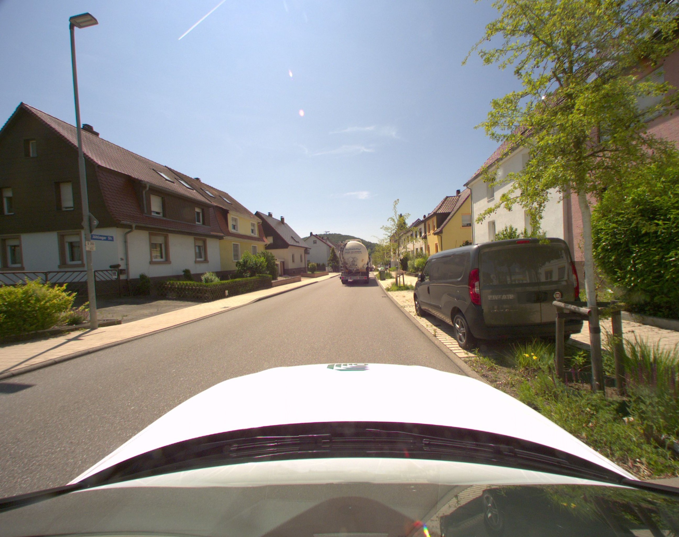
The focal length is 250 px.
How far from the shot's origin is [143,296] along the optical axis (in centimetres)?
1265

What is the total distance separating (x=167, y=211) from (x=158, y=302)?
263 inches

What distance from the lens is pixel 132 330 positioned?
6.65 m

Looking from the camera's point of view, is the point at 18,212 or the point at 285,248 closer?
the point at 18,212

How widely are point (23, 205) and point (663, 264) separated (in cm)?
2377

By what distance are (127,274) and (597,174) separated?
55.9ft

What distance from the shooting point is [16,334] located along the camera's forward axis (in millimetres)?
5828

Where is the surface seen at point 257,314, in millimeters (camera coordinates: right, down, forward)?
(-3019, 1640, 8869)

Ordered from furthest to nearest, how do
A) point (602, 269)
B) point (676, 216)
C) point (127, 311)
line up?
point (127, 311), point (602, 269), point (676, 216)

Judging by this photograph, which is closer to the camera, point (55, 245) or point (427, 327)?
point (427, 327)

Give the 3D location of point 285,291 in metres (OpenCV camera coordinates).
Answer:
(-3.91, 1.60, 16.85)

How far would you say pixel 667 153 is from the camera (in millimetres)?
2503

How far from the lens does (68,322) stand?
709 cm

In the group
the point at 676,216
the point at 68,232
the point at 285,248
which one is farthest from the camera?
the point at 285,248

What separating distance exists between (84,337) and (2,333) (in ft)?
4.98

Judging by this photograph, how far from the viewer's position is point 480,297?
4.05 m

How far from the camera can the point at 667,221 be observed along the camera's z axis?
176 inches

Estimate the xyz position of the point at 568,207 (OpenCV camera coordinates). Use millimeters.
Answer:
(8899, -2344, 10091)

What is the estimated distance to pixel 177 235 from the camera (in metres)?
16.4

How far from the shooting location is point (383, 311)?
8764 millimetres

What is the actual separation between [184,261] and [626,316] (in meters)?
20.2

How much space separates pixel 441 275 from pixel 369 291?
1102 centimetres

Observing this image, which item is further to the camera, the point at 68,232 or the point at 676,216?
the point at 68,232
